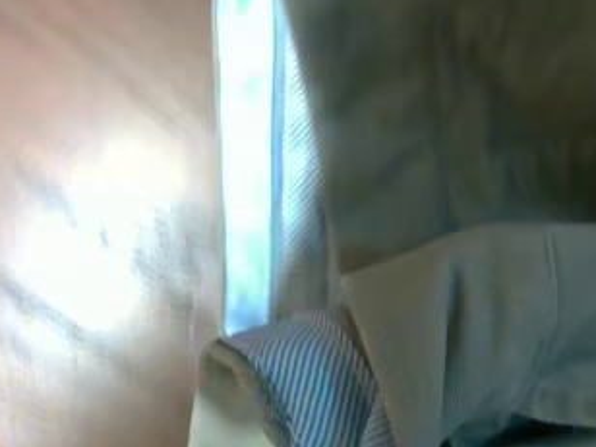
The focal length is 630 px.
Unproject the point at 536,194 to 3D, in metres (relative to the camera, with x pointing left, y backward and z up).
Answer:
(-0.073, -0.184, 0.009)

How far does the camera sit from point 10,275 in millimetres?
206

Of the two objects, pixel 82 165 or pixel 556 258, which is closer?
pixel 556 258

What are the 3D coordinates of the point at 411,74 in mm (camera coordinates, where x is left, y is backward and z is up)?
(-34, -184, 44)

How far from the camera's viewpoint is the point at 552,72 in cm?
17.9

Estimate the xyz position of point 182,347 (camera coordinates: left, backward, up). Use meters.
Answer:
(0.037, -0.214, -0.041)

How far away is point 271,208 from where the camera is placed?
193mm

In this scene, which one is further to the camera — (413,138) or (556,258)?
(413,138)

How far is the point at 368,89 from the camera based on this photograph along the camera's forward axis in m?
0.185

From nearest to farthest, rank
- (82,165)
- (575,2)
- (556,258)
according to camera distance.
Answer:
(556,258) < (575,2) < (82,165)

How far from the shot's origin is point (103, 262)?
0.673 feet

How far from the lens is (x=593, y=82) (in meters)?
0.178

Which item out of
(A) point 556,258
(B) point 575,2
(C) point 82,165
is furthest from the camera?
(C) point 82,165

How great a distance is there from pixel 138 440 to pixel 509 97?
16.8 centimetres

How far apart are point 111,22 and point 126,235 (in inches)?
2.44

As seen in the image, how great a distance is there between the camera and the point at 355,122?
18.7 cm

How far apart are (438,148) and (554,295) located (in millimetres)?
68

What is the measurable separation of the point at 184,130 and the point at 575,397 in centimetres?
13.1

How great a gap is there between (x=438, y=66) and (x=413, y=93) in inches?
0.43

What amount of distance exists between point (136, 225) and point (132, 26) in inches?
2.29

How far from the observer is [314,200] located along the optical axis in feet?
0.626

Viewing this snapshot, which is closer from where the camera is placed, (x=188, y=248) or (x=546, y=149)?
(x=546, y=149)

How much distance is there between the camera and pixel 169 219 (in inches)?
7.92
